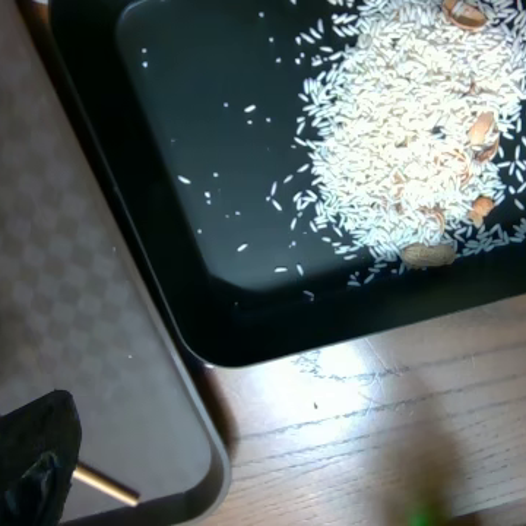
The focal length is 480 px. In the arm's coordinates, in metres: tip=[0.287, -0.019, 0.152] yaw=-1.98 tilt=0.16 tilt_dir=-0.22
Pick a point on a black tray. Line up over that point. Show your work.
Black tray: at (157, 124)
Spot straight below the gripper: (318, 243)
Gap right in the image: about -0.081 m
Gap up in the image: about 0.062 m
Image right, in the arm's axes = (cos(yaw), sin(yaw)) = (cos(-1.98), sin(-1.98)) = (-0.398, -0.917)
Image up, in the arm's axes = (-sin(yaw), cos(yaw)) = (0.917, -0.398)
Move = gap right * image right + gap up * image up = -0.081 * (-0.398, -0.917) + 0.062 * (0.917, -0.398) = (0.089, 0.050) m
New position = tip + move = (0.287, -0.019) + (0.089, 0.050) = (0.376, 0.031) m
Length of the move = sqrt(0.089^2 + 0.050^2) = 0.102 m
Lined up to begin with (within 0.02 m)? 0.102 >= 0.02, so no
